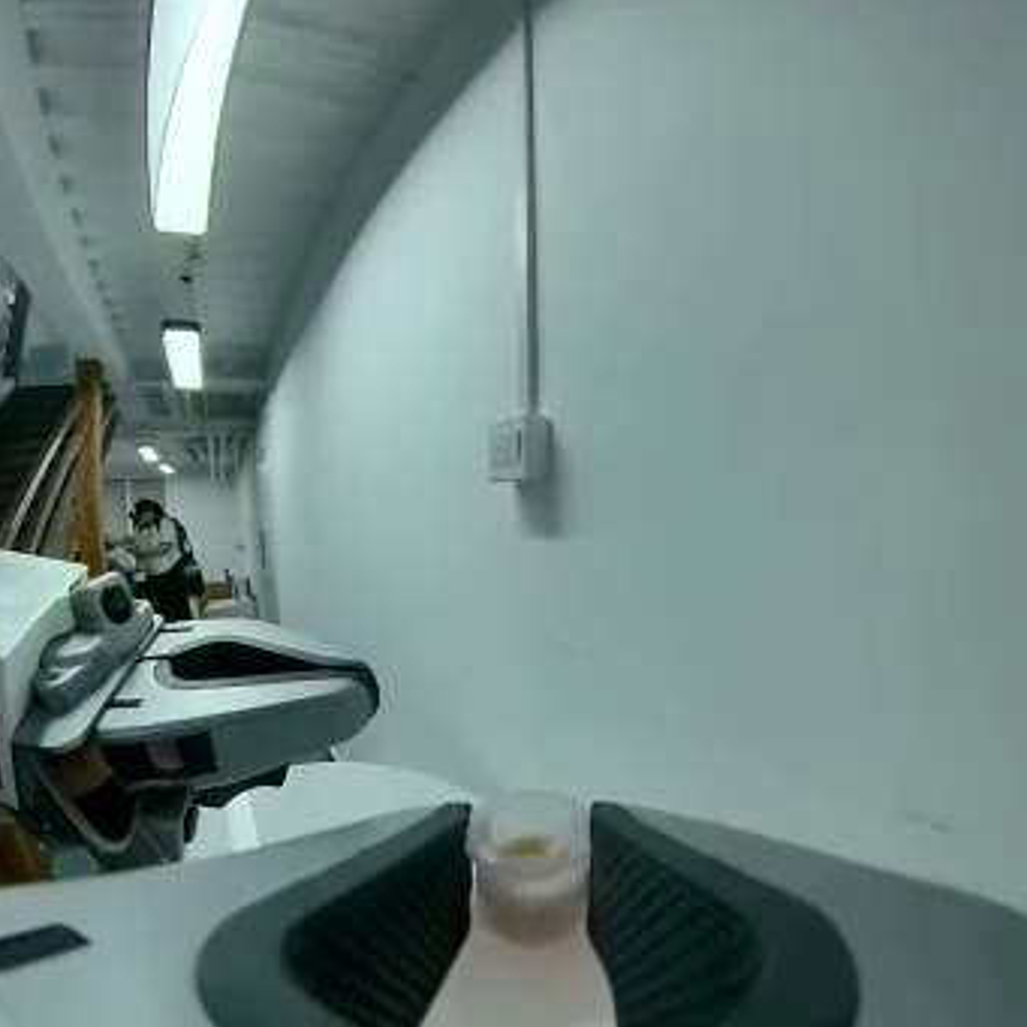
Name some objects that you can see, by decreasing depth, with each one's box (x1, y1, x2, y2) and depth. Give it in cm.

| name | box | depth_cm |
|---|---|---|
| fluorescent ceiling light | [163, 319, 202, 392] | 201.4 |
| white wall switch box | [488, 413, 551, 482] | 58.6 |

